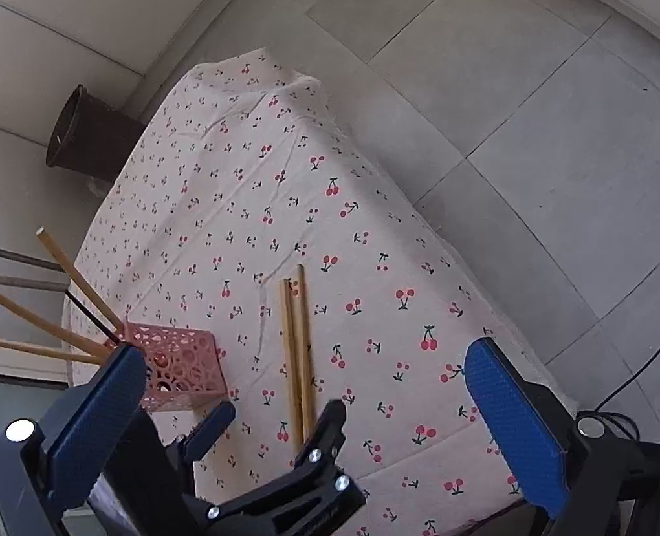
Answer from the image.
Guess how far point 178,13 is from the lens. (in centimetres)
98.3 centimetres
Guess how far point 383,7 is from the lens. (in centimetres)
68.3 centimetres
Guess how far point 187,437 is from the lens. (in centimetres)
24.6 centimetres
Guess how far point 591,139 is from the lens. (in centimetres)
43.4 centimetres
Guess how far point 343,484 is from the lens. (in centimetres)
16.9 centimetres
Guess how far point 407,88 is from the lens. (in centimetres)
62.1 centimetres
